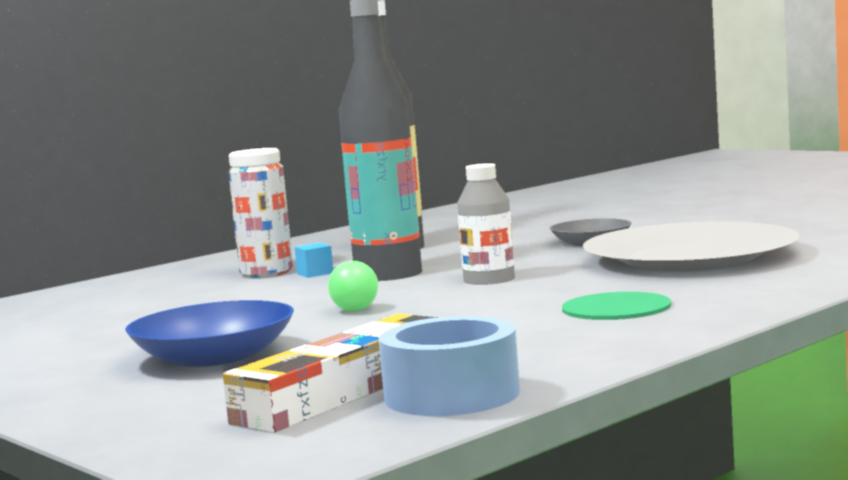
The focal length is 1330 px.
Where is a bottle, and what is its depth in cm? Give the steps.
Pixel: (378, 157)
Opposite edges: (342, 142), (410, 136)
Span in the image = √((410 - 342)² + (142 - 136)²) = 68 px
True span ≈ 7.3 cm
Depth = focal length · true span / span in the image = 1330 · 7.3 / 68 = 142.8 cm
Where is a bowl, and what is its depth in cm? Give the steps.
Pixel: (587, 225)
Opposite edges: (555, 235), (629, 226)
Span in the image = √((629 - 555)² + (235 - 226)²) = 75 px
True span ≈ 8.6 cm
Depth = focal length · true span / span in the image = 1330 · 8.6 / 75 = 152.5 cm
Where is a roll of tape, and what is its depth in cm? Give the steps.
Pixel: (449, 366)
Opposite edges: (382, 371), (517, 360)
Span in the image = √((517 - 382)² + (371 - 360)²) = 135 px
True span ≈ 9.7 cm
Depth = focal length · true span / span in the image = 1330 · 9.7 / 135 = 95.6 cm
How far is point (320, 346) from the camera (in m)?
0.999
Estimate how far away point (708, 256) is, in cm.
139.8
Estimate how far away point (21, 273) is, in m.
1.541
